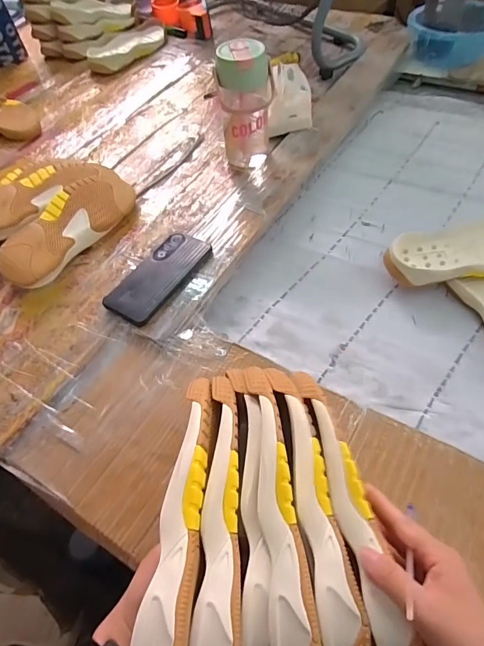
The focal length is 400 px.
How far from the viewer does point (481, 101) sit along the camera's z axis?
93.1cm

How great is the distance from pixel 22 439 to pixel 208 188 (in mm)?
494

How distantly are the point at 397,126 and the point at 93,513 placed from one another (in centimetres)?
92.5

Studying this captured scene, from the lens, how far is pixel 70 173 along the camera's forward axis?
70.6 cm

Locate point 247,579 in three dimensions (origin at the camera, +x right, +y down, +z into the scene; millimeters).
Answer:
(5, 199, 311)

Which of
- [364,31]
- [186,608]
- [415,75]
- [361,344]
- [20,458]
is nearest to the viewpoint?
[186,608]

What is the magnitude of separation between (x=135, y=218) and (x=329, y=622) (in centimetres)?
60.8

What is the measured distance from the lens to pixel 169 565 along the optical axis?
0.299 m

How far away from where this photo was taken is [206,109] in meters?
0.886

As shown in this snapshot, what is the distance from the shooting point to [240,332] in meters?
0.589

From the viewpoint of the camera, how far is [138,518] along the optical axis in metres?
0.420

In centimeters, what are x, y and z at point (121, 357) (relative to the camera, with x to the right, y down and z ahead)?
(-15.9, 4.5, 52.7)

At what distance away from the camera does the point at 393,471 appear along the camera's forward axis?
42.8 cm

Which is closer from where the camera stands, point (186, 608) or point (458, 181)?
point (186, 608)

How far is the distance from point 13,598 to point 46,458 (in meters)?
0.526

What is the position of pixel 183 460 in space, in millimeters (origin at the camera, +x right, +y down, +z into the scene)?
(-49, 115, 337)

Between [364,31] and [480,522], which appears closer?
[480,522]

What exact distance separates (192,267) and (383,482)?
373 millimetres

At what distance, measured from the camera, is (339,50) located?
102.8 cm

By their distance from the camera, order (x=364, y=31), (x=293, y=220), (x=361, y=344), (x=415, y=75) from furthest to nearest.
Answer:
(x=364, y=31) → (x=415, y=75) → (x=293, y=220) → (x=361, y=344)

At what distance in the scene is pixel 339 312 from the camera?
1.969ft

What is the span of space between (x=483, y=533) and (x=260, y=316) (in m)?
0.365
